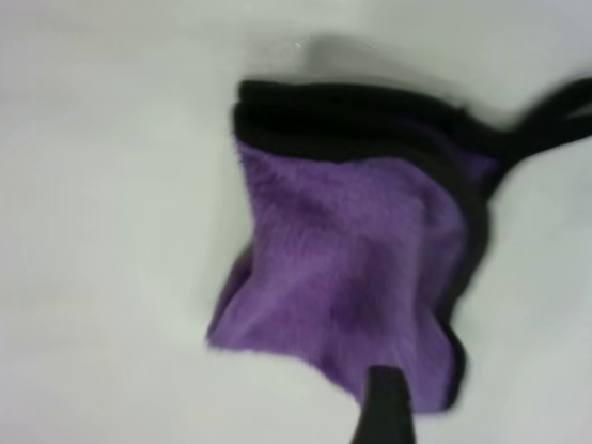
1. Depth to pixel (x=247, y=411), please. Use cm. Roughly is fine. Tell me briefly.
Roughly 28 centimetres.
2. Is pixel (x=208, y=337) more in the foreground than pixel (x=390, y=182)?
No
3. What's the camera's distance to the purple rag near (x=352, y=270)? Use cm. Roughly is fine. Tell me briefly.
Around 23 centimetres.
